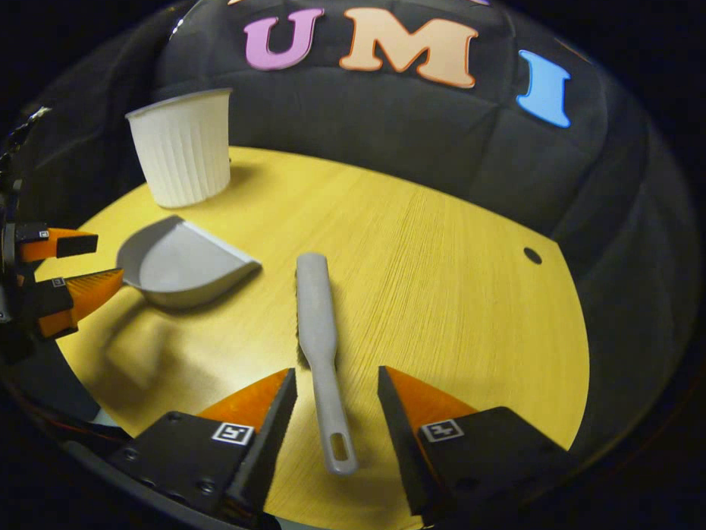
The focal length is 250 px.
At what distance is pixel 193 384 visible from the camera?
0.502 feet

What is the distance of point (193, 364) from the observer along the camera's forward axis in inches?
6.54

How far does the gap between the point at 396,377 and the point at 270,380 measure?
66 millimetres

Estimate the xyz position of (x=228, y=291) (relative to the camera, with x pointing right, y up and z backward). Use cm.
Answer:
(-13.0, -3.1, -23.1)

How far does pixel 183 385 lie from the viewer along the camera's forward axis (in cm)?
14.9

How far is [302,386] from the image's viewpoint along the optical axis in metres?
0.176

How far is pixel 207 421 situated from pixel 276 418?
0.030 m

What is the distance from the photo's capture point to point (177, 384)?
0.147m

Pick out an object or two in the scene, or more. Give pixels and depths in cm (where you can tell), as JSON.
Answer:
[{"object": "bin", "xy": [182, 149]}, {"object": "grey hand broom", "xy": [317, 323]}, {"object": "dustpan", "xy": [180, 262], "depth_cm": 24.9}]

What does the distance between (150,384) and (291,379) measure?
0.163m

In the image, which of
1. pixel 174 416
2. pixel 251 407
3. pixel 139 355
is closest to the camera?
pixel 174 416

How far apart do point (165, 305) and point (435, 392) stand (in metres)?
0.255

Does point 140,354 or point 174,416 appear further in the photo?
point 140,354

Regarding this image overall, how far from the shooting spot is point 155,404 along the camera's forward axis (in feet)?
0.410

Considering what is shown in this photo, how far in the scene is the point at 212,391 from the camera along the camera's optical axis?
6.05 inches

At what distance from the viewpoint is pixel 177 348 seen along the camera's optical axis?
172 millimetres

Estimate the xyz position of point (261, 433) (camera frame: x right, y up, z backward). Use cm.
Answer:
(-3.1, -6.8, -6.2)
